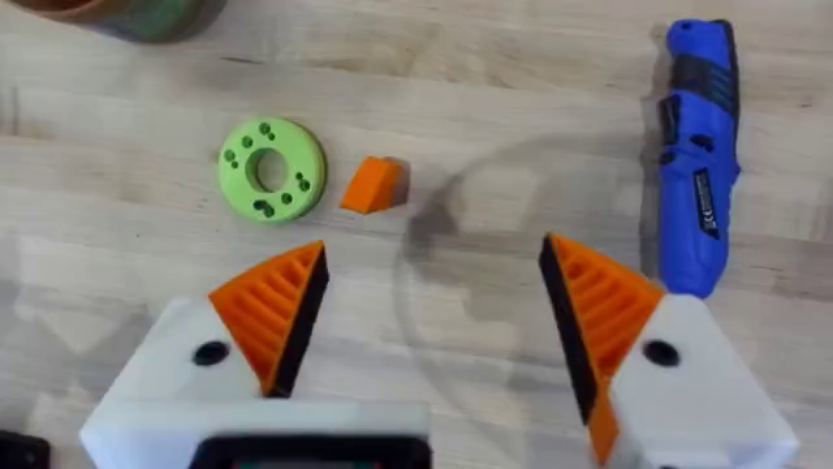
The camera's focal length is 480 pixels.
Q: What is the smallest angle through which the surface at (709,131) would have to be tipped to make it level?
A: About 7 degrees.
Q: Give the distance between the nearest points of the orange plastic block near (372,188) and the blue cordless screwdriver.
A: About 20 cm.
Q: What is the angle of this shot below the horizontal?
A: About 81 degrees.
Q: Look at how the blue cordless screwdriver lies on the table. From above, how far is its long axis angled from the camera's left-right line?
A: About 90 degrees.
